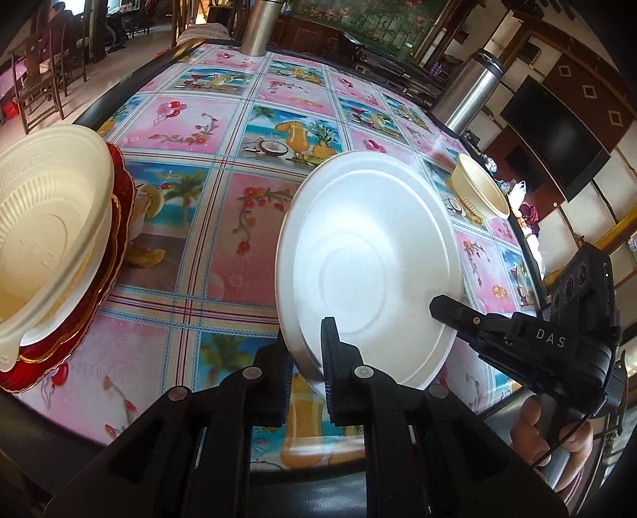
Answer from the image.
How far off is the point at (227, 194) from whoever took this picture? The point at (227, 194) sits about 202mm away.
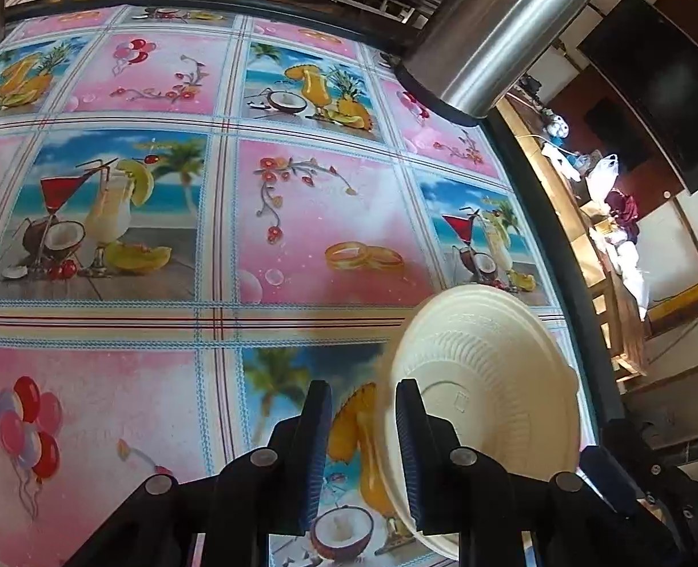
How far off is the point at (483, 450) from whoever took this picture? The point at (483, 450) sits about 187mm away.
